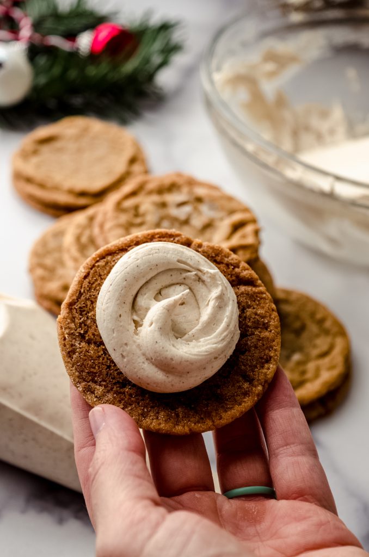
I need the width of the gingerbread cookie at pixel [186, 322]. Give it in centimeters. 8.3
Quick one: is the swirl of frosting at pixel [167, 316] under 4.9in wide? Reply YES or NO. YES
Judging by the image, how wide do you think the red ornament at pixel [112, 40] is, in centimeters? 2.5
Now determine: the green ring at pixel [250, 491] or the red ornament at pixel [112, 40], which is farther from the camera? red ornament
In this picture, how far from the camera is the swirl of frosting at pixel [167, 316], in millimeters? 325
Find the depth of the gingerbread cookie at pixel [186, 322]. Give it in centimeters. 33.3
